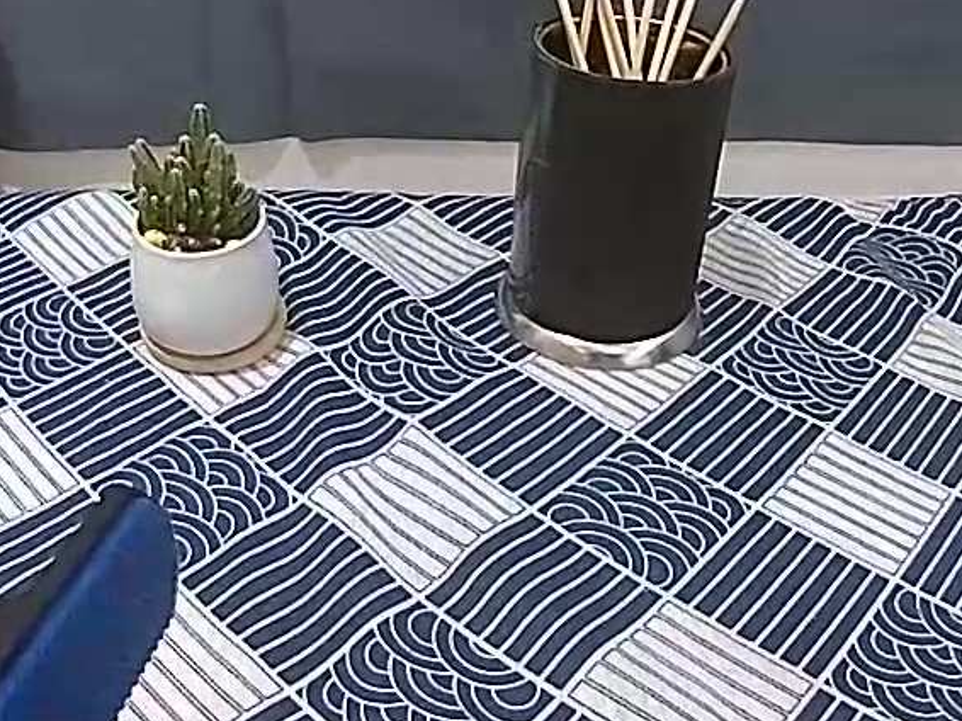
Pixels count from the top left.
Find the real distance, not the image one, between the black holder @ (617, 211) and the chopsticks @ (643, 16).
11.8 centimeters
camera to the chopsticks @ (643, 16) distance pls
57.0 centimeters
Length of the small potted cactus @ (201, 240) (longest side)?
12.2 centimeters
